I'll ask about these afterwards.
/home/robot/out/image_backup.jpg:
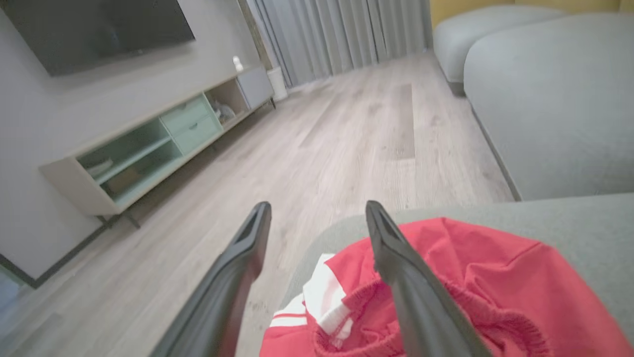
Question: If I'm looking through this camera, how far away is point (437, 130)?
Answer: 1.23 meters.

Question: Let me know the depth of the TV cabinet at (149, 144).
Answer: 1.64 meters.

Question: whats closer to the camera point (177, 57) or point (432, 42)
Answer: Point (177, 57).

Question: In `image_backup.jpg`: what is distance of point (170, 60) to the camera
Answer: 1.98 meters.

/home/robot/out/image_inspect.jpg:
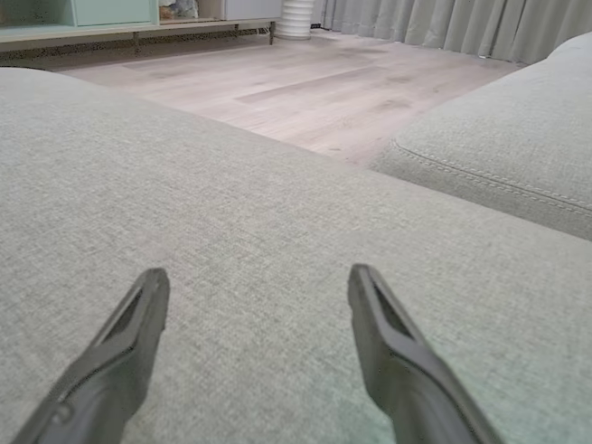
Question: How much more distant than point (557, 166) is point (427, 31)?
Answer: 3.01 meters.

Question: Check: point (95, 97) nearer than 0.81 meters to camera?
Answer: Yep.

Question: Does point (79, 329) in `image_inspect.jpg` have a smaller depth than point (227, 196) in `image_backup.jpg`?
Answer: Yep.

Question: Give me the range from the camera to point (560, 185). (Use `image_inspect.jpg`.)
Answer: 0.38 meters.

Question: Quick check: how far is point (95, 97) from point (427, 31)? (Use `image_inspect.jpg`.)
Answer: 3.49 meters.

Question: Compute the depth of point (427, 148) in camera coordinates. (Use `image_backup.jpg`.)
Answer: 1.12 meters.

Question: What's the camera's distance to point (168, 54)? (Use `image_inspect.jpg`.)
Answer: 2.40 meters.

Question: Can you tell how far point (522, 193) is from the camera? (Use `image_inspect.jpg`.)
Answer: 0.38 meters.

